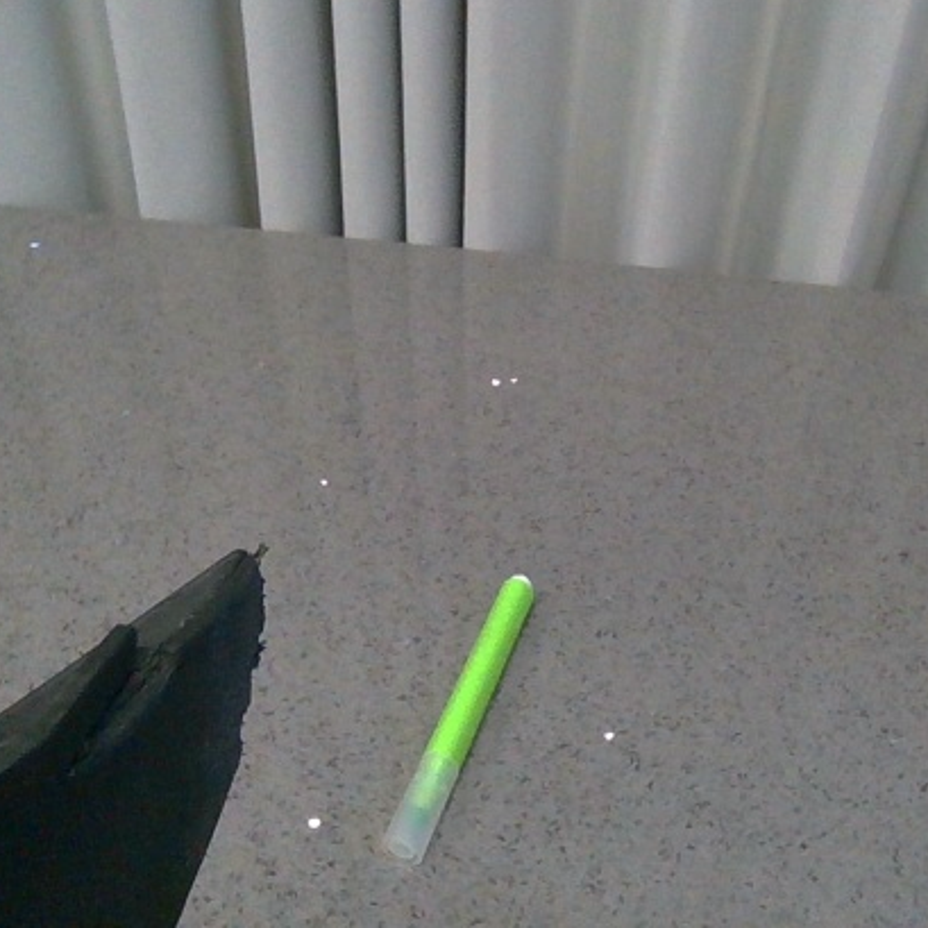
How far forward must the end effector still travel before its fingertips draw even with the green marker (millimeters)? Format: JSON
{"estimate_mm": 162}
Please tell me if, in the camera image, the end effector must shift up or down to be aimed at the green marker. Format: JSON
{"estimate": "down"}
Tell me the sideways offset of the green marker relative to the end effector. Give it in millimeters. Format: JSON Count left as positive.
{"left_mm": 41}
